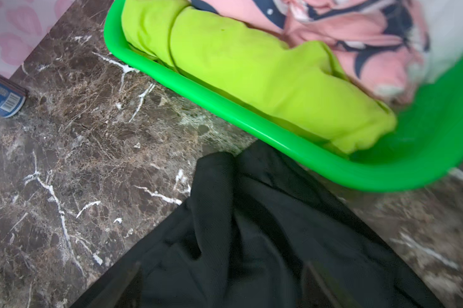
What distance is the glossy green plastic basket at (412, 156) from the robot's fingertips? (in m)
0.154 metres.
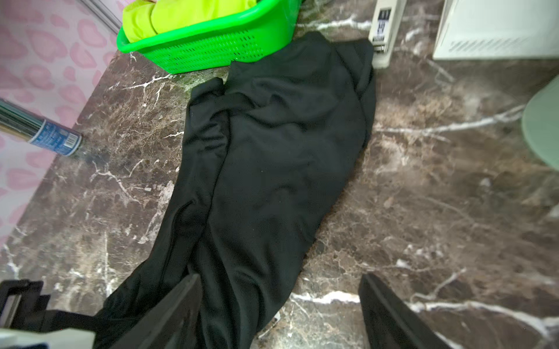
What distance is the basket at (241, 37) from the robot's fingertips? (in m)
0.327 metres.
